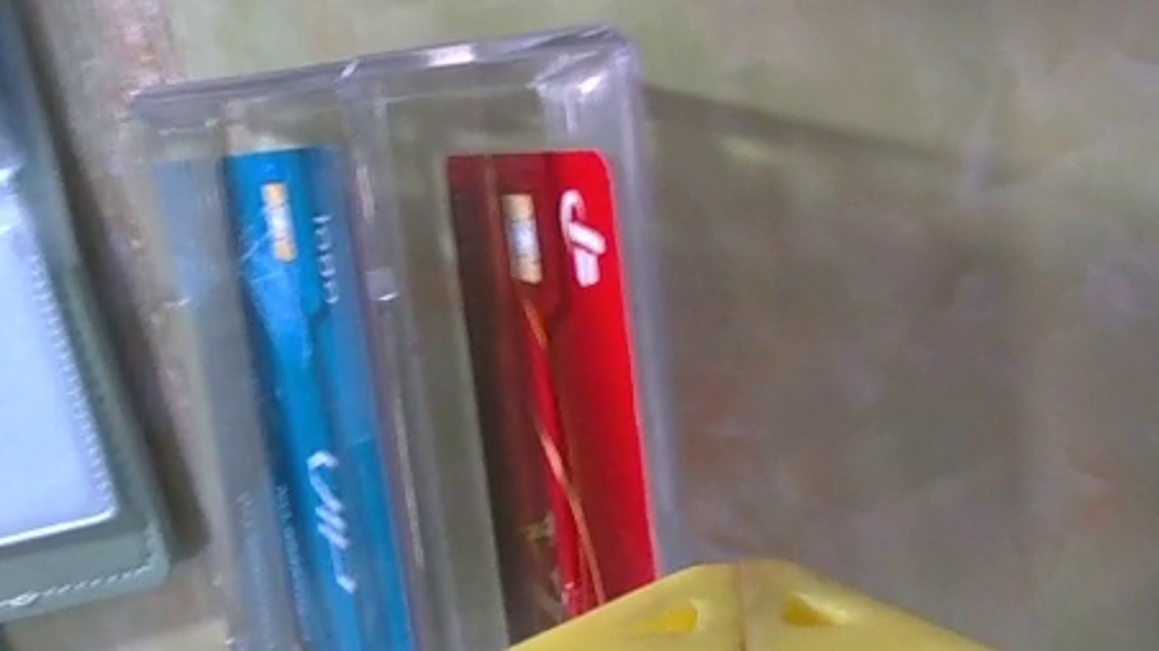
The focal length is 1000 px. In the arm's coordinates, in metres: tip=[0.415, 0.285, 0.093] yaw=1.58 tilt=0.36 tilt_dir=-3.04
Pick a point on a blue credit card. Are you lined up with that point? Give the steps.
Blue credit card: at (319, 426)
Spot straight below the gripper: (753, 401)
Error right in the picture ≈ -0.066 m
Error up in the picture ≈ 0.003 m
Picture right, in the arm's axes = (cos(yaw), sin(yaw)) = (cos(1.58), sin(1.58)) = (-0.009, 1.000)
Picture up, in the arm's axes = (-sin(yaw), cos(yaw)) = (-1.000, -0.009)
Move = error right * picture right + error up * picture up = -0.066 * (-0.009, 1.000) + 0.003 * (-1.000, -0.009) = (-0.002, -0.066) m
Goal = tip + move = (0.415, 0.285) + (-0.002, -0.066) = (0.413, 0.219) m
Length of the move = sqrt((-0.002)^2 + (-0.066)^2) = 0.066 m
Lined up (within 0.02 m)? 0.066 >= 0.02, so no
